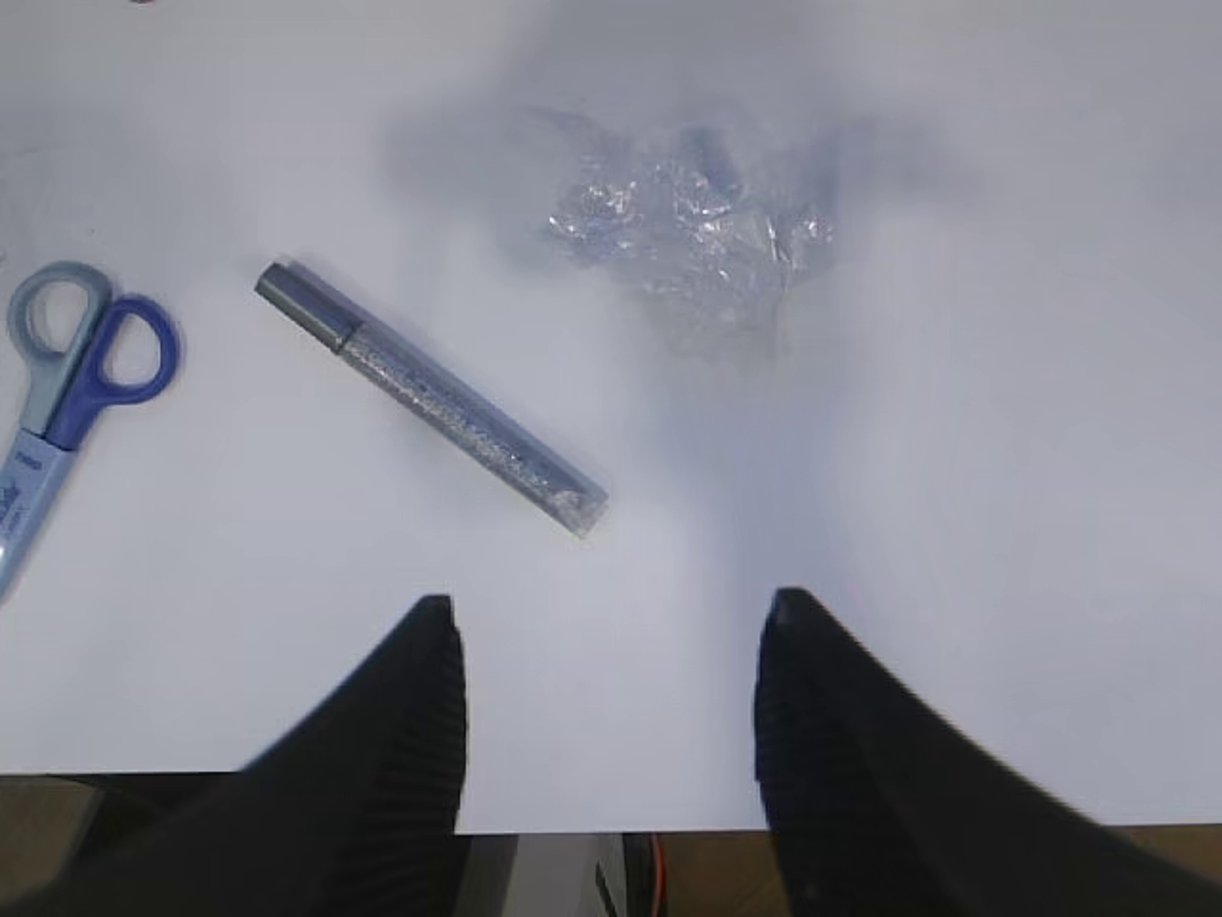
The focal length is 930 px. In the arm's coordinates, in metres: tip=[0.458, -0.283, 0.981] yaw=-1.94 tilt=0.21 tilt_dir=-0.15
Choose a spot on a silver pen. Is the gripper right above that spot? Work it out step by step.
Silver pen: pixel (371, 348)
Going straight down, the gripper lands at: (620, 374)
Offset right in the image ≈ -0.079 m
Offset up in the image ≈ 0.009 m
Image right, in the arm's axes = (cos(yaw), sin(yaw)) = (cos(-1.94), sin(-1.94)) = (-0.361, -0.933)
Image up, in the arm's axes = (-sin(yaw), cos(yaw)) = (0.933, -0.361)
Move = offset right * image right + offset up * image up = -0.079 * (-0.361, -0.933) + 0.009 * (0.933, -0.361) = (0.037, 0.070) m
Goal = tip + move = (0.458, -0.283) + (0.037, 0.070) = (0.495, -0.213) m
Distance to move = sqrt(0.037^2 + 0.070^2) = 0.079 m
Lined up (within 0.02 m)? 0.079 >= 0.02, so no
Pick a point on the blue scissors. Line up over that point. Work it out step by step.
Blue scissors: pixel (69, 383)
Going straight down, the gripper lands at: (620, 374)
Offset right in the image ≈ -0.178 m
Offset up in the image ≈ -0.003 m
Image right, in the arm's axes = (cos(yaw), sin(yaw)) = (cos(-1.94), sin(-1.94)) = (-0.361, -0.933)
Image up, in the arm's axes = (-sin(yaw), cos(yaw)) = (0.933, -0.361)
Move = offset right * image right + offset up * image up = -0.178 * (-0.361, -0.933) + (-0.003) * (0.933, -0.361) = (0.061, 0.167) m
Goal = tip + move = (0.458, -0.283) + (0.061, 0.167) = (0.519, -0.116) m
Distance to move = sqrt(0.061^2 + 0.167^2) = 0.178 m
Lined up before moving (within 0.02 m)? 0.178 >= 0.02, so no
